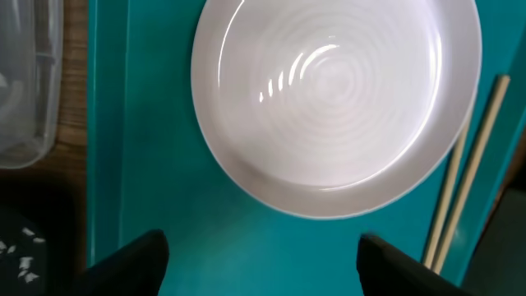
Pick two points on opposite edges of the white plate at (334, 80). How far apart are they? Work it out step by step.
True size ≈ 18.1 cm
Edges: (196, 109), (470, 109)
Size in the image = 470 - 196 = 274 px
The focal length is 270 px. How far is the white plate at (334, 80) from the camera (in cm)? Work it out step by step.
Distance = focal length * true size / size in the image = 270 * 18.1 / 274 = 17.8 cm
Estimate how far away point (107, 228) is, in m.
0.18
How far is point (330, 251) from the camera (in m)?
0.22
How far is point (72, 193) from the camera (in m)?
0.18
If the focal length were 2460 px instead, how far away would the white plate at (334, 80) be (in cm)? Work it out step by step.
Distance = focal length * true size / size in the image = 2460 * 18.1 / 274 = 162.5 cm
